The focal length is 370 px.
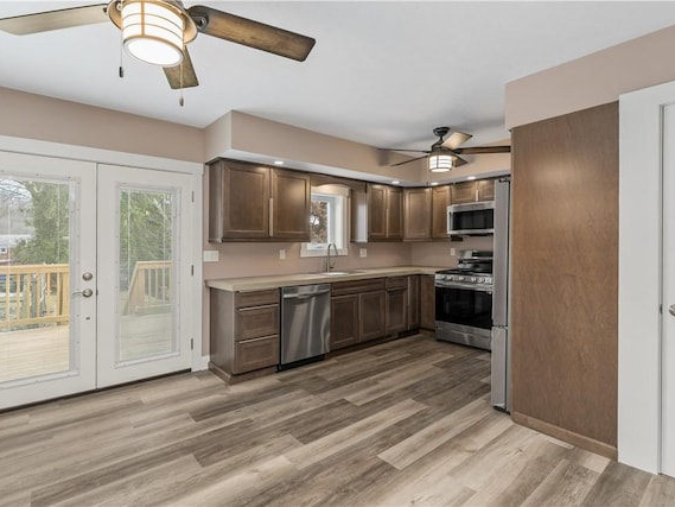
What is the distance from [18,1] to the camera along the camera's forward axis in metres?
1.86

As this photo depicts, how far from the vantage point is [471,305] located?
456cm

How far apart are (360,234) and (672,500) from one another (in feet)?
12.5

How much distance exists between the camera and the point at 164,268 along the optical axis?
12.0 feet

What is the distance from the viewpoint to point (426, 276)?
528 centimetres

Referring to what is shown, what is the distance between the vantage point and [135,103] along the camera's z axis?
10.5 feet

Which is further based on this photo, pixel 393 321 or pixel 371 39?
pixel 393 321

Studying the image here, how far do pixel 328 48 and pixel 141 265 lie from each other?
2.57 meters

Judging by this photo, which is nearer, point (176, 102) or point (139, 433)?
point (139, 433)

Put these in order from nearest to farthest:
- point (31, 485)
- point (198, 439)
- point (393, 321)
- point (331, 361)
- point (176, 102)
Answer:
point (31, 485)
point (198, 439)
point (176, 102)
point (331, 361)
point (393, 321)

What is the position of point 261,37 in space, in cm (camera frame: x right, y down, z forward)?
(-33, -92, 159)

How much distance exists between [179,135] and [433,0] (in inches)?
109

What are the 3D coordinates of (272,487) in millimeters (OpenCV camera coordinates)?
(-356, 1267, 2017)

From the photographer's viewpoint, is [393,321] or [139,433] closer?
[139,433]

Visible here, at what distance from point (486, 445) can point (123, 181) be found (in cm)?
361

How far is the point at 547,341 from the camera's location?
2.59 meters

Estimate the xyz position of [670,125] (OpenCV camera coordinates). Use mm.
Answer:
(1817, -699, 2087)

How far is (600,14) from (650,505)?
8.31 ft

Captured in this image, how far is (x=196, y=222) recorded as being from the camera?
3.81 meters

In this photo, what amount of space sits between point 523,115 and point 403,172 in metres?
2.46

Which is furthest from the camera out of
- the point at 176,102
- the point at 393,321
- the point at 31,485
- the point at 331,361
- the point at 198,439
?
the point at 393,321

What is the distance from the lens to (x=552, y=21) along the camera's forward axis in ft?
6.86

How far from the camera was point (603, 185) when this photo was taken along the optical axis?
2.32 metres
